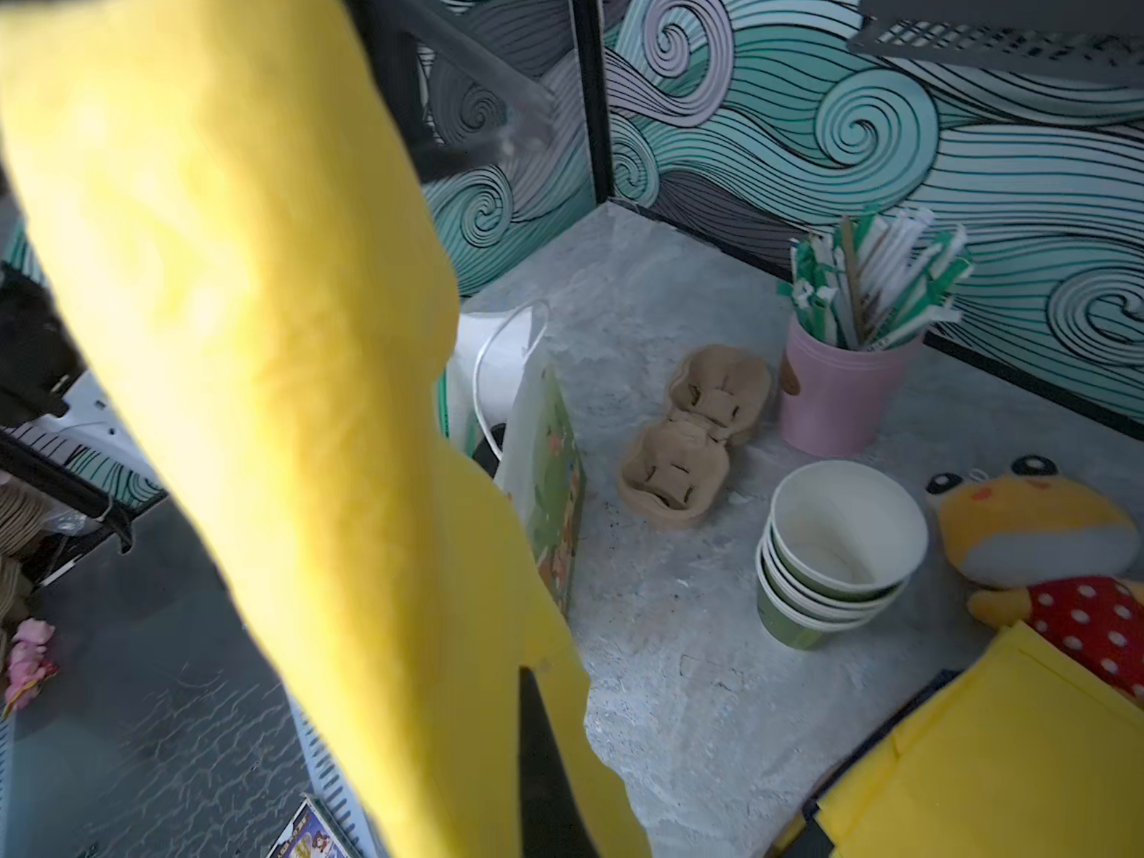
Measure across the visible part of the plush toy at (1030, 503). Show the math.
True size ≈ 11.3 cm
Edges: (1025, 456), (1041, 582)
Size in the image = √((1041 - 1025)² + (582 - 456)²) = 127 px
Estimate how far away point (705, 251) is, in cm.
80.3
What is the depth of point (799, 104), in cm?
61.8
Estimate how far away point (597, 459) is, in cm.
63.0
